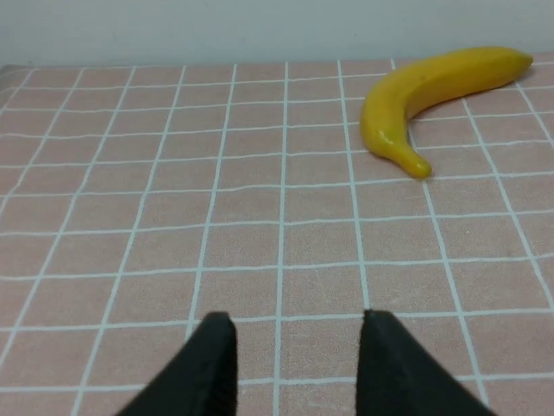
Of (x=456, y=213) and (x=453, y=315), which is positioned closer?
(x=453, y=315)

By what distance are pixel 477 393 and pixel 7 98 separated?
44.1cm

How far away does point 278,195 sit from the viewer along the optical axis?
39.6cm

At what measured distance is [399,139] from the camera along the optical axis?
40.4cm

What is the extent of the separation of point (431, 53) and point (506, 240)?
0.246m

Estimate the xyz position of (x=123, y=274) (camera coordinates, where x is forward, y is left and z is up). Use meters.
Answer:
(0.352, 0.087, -0.038)

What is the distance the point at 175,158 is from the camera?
43.7 cm

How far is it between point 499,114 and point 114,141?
0.285 meters

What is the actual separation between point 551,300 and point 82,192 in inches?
11.55

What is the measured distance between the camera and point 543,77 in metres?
0.486

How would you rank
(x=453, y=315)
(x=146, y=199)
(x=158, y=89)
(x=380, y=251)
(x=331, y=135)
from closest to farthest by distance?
(x=453, y=315) < (x=380, y=251) < (x=146, y=199) < (x=331, y=135) < (x=158, y=89)

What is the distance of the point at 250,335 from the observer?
0.311 meters

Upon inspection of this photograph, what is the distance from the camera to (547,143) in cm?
41.7

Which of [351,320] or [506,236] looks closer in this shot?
[351,320]

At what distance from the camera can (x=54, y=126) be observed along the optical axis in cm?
48.6

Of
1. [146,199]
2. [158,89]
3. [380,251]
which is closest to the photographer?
[380,251]

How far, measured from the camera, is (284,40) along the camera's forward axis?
1.779 feet

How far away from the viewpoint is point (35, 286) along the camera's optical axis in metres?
0.349

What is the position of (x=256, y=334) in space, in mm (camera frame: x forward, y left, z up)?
(311, 10, -64)

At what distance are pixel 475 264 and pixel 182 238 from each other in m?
0.170

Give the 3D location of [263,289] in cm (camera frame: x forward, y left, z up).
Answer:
(33.4, 0.7, -4.4)

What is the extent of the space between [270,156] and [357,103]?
0.094 metres
